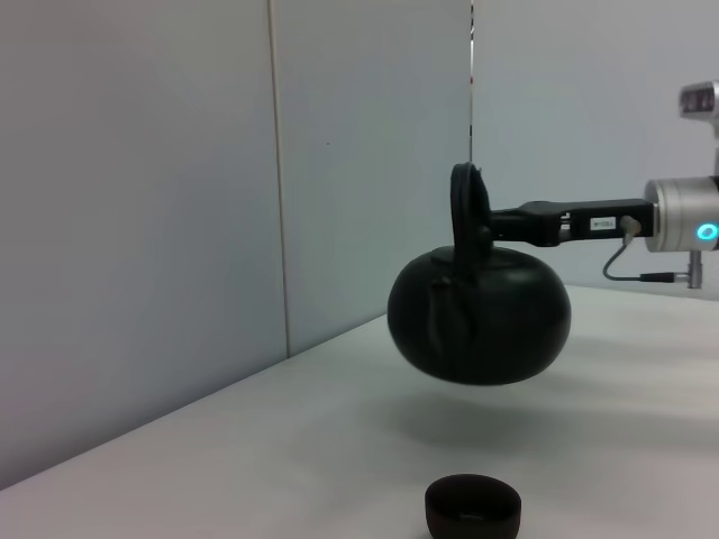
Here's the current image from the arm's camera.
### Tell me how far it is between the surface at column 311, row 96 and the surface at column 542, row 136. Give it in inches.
15.0 in

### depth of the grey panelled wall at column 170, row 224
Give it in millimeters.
555 mm

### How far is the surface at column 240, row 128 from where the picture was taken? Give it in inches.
23.8 in

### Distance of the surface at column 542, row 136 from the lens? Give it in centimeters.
92.1 cm

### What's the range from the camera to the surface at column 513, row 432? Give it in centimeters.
50.8 cm

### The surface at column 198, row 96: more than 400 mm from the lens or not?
Yes

